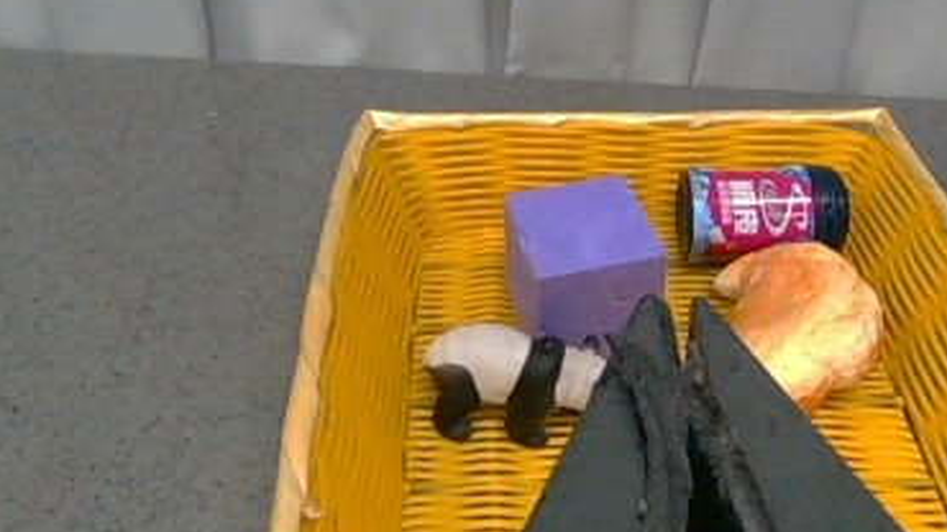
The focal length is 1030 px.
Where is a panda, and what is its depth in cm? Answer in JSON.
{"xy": [482, 361], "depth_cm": 40.6}
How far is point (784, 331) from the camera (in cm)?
41.8
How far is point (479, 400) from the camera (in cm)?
41.2
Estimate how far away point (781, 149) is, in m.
0.541
